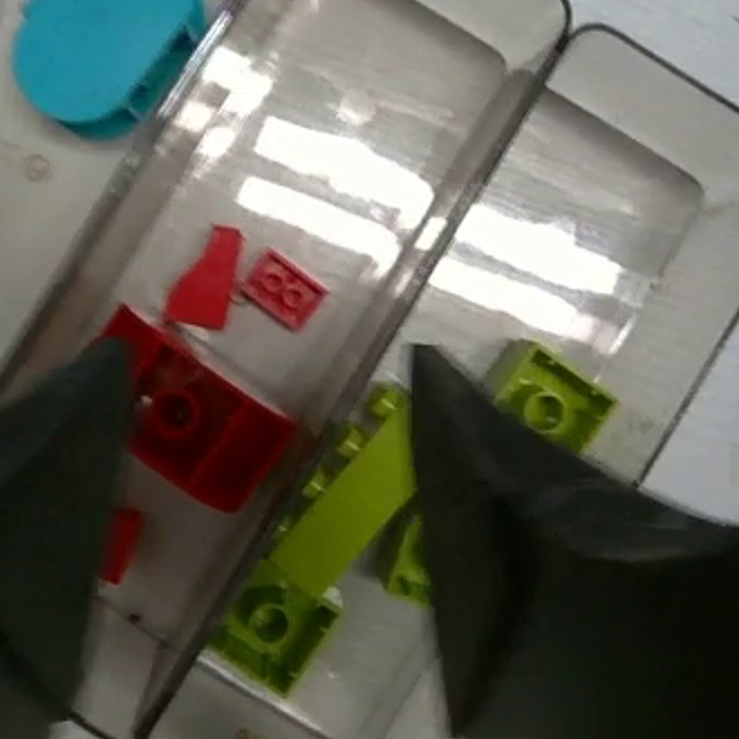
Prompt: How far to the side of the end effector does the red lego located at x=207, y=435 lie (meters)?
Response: 0.020 meters left

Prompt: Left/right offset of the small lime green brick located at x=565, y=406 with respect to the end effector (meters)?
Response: 0.087 meters right

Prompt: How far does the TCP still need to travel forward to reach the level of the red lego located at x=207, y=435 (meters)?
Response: 0.036 meters

